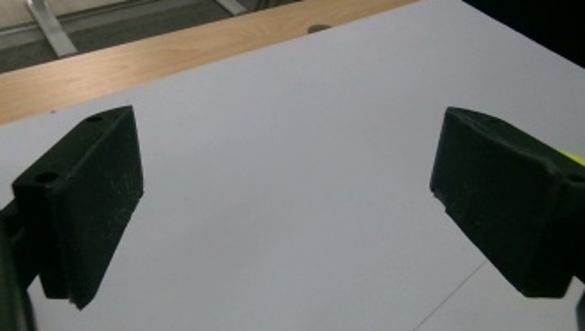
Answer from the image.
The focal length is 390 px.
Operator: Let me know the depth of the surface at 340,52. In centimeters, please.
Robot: The surface at 340,52 lies at roughly 45.7 centimeters from the camera.
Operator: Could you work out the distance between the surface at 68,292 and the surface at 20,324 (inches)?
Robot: The distance from the surface at 68,292 to the surface at 20,324 is 1.2 inches.
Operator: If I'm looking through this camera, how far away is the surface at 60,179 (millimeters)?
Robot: Along the camera's viewing axis, the surface at 60,179 is 67 millimeters out.
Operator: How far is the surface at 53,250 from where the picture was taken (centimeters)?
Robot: The distance from the camera to the surface at 53,250 is 6.9 centimeters.
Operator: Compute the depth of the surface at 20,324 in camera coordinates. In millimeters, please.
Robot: From where the picture was taken, the surface at 20,324 is about 46 millimeters away.
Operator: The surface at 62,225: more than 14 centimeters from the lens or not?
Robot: no
